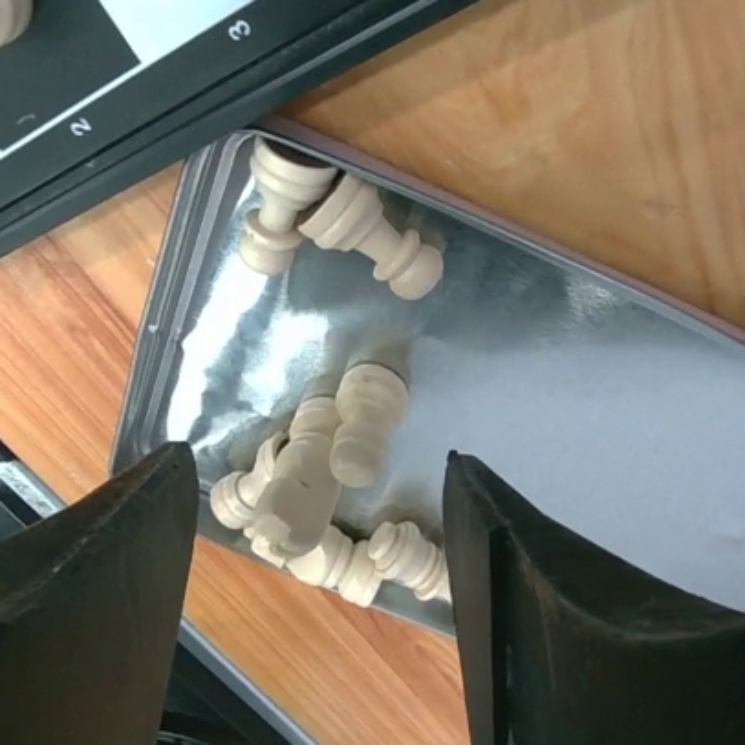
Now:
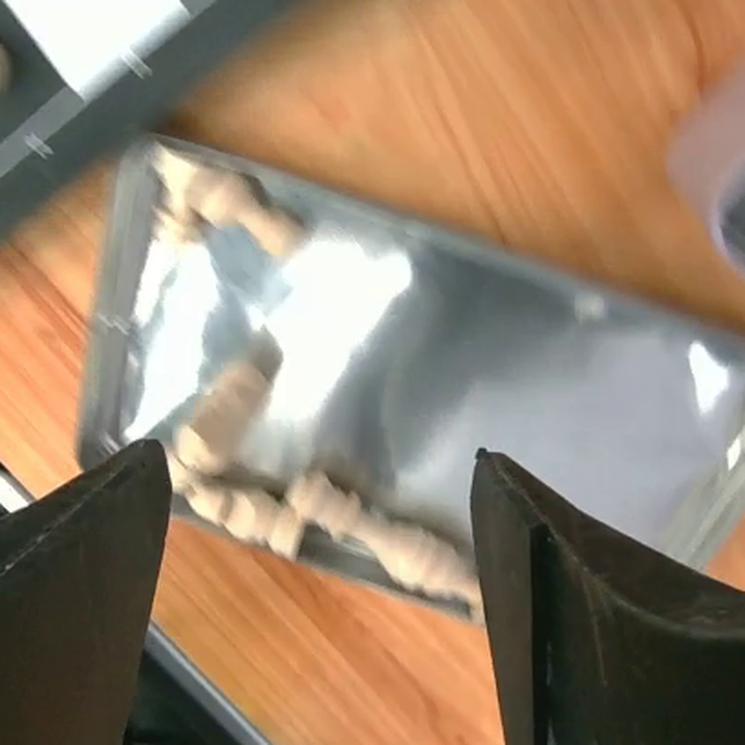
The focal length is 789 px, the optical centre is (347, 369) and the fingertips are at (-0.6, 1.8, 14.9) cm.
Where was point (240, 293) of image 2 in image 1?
[333, 316]
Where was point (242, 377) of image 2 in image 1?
[324, 414]
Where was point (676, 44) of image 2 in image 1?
out of view
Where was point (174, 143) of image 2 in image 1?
[281, 141]
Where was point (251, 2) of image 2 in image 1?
out of view
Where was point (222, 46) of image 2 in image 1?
[373, 18]
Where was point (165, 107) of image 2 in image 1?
[281, 99]
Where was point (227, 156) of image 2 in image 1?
[348, 157]
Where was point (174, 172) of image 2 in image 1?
[274, 179]
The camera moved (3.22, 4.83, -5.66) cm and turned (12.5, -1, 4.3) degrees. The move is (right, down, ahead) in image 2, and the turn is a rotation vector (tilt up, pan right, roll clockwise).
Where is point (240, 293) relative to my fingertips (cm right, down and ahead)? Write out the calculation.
In image 1: (333, 316)
Lens distortion: small
Without the rotation = (333, 316) rotated by (-12.5, 1, -4.3) degrees = (349, 490)
Parallax in y = 490 - 293 = 197 px
Pixels from centre = 490 - 369 = 121 px
Depth = (focal length * move down - pixels from centre * move ahead) / parallax = (789 * 4.83 - 121 * (-5.66)) / 197 = (3810.87 - (-684.86)) / 197 = 4495.73 / 197 = 22.8 cm
Right of the camera = (x - centre x) * depth / focal length = (240 - 347) * 22.8 / 789 = -3.1 cm
Down from the camera = (y - centre y) * depth / focal length = (293 - 369) * 22.8 / 789 = -2.2 cm
From the fingertips = (right, down, depth) - fingertips = (-3.1, -2.2, 22.8) - (-0.6, 1.8, 14.9) = (-2.5, -4.0, 7.9) cm
Between the fingers? no
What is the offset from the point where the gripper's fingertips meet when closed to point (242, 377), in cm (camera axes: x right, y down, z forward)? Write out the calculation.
In image 1: (324, 414)
Lens distortion: small
Without the rotation = (324, 414) rotated by (-12.5, 1, -4.3) degrees = (347, 593)
Parallax in y = 593 - 377 = 216 px
Pixels from centre = 593 - 369 = 224 px
Depth = (focal length * move down - pixels from centre * move ahead) / parallax = (789 * 4.83 - 224 * (-5.66)) / 216 = (3810.87 - (-1267.84)) / 216 = 5078.71 / 216 = 23.5 cm
Right of the camera = (x - centre x) * depth / focal length = (242 - 347) * 23.5 / 789 = -3.1 cm
Down from the camera = (y - centre y) * depth / focal length = (377 - 369) * 23.5 / 789 = 0.2 cm
From the fingertips = (right, down, depth) - fingertips = (-3.1, 0.2, 23.5) - (-0.6, 1.8, 14.9) = (-2.5, -1.6, 8.6) cm
Between the fingers? no
